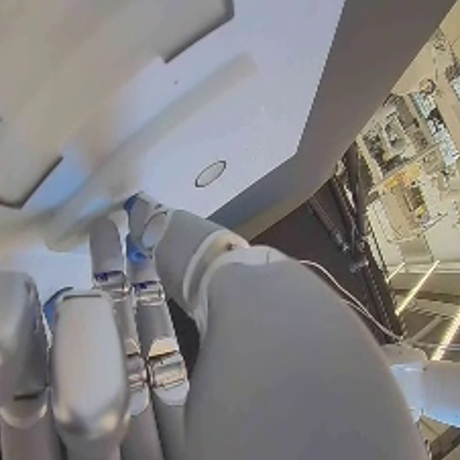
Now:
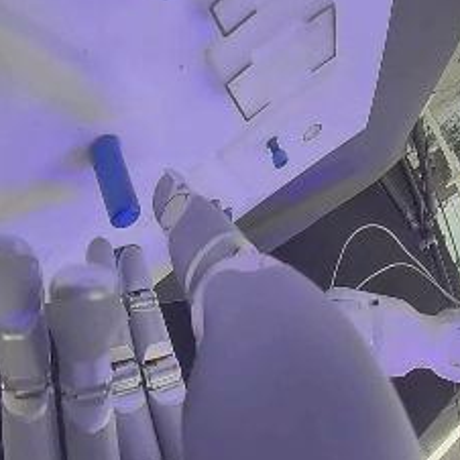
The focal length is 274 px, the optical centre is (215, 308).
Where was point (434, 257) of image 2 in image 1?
[366, 280]
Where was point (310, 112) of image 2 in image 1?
[207, 146]
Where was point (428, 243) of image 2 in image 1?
[359, 265]
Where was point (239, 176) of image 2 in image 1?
hidden
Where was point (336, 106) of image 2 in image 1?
[254, 132]
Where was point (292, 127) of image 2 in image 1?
[175, 172]
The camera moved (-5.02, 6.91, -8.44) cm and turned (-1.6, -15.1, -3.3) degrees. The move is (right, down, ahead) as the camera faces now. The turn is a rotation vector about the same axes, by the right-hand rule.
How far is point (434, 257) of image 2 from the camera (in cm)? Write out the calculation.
Same point in image 1: (366, 280)
Lens distortion: too large to triangulate
Depth ≈ 63.1 cm
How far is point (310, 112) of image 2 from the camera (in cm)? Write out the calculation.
Same point in image 1: (207, 146)
Lens distortion: too large to triangulate
Depth ≈ 21.3 cm
